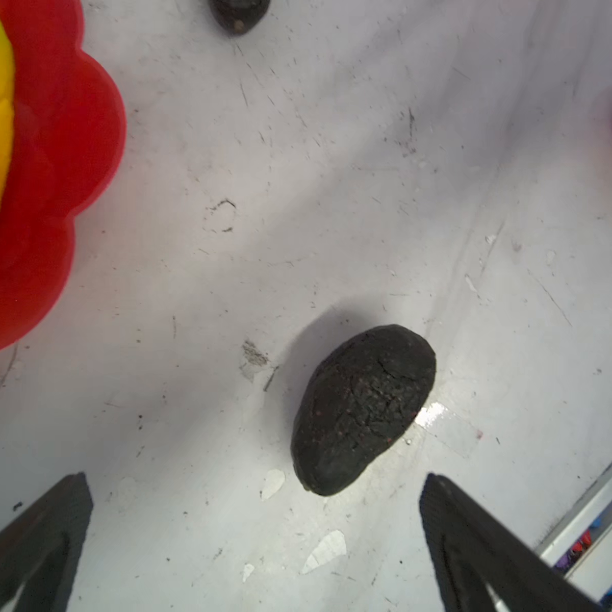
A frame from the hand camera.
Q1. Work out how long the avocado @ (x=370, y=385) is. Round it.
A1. I make the avocado @ (x=370, y=385) about 3 inches.

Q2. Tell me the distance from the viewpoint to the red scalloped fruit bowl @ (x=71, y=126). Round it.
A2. I'd say 8 inches.

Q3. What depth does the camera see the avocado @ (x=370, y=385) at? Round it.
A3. 7 inches from the camera.

